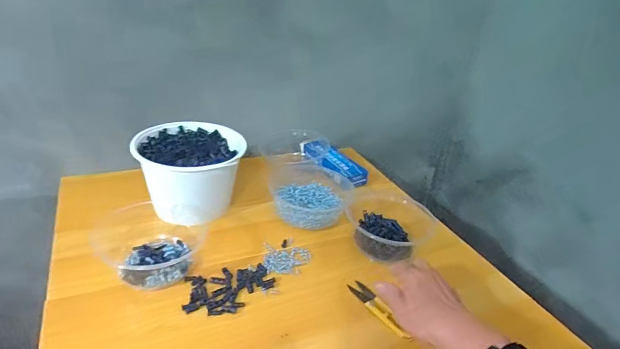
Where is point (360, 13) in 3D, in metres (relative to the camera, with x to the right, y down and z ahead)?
(0.161, -0.510, 1.228)

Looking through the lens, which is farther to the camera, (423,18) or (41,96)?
(423,18)

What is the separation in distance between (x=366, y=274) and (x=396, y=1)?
88.4cm

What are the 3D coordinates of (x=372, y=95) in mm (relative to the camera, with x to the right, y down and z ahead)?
(200, -255, 1247)

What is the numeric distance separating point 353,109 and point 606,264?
81.8 centimetres

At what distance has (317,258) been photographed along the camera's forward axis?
578 mm

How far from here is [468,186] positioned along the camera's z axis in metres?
1.014

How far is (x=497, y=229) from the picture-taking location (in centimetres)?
96.3

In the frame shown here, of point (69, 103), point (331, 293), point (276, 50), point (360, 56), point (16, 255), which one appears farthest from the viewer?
point (276, 50)

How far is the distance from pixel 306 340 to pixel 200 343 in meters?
0.120

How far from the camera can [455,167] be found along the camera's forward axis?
1047mm

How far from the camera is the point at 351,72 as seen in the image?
4.252ft

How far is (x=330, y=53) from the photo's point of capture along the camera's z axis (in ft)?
4.360

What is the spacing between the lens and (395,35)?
1151 mm

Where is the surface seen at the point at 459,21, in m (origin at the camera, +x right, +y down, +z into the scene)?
(0.370, -0.378, 0.960)

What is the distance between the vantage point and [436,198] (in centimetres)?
112.2

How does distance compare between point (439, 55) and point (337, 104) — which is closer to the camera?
point (439, 55)

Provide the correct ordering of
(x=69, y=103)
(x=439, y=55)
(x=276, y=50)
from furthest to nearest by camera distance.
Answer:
1. (x=276, y=50)
2. (x=439, y=55)
3. (x=69, y=103)

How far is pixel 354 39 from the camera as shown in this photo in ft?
4.140

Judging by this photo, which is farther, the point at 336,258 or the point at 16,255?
the point at 16,255

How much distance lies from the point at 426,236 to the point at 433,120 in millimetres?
547

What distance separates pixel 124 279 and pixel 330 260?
27.8 centimetres

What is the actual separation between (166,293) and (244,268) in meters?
0.104
